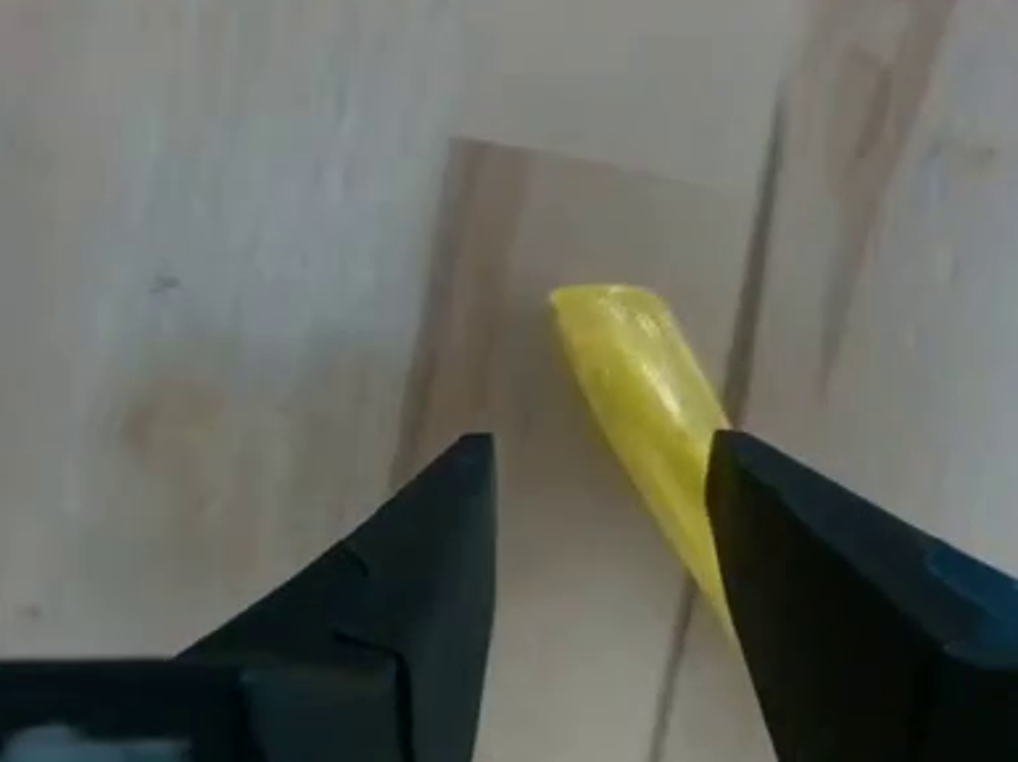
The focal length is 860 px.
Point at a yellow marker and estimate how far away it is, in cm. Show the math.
Position in the image: (644, 386)
Endpoints: (625, 470), (724, 414)
Apparent size = √((724 - 625)² + (470 - 414)²) = 114 px
Real size ≈ 1.6 cm
Depth = focal length · real size / apparent size = 860 · 1.6 / 114 = 12.1 cm
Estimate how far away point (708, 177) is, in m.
0.119
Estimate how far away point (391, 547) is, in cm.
7.2
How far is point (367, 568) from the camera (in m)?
0.069
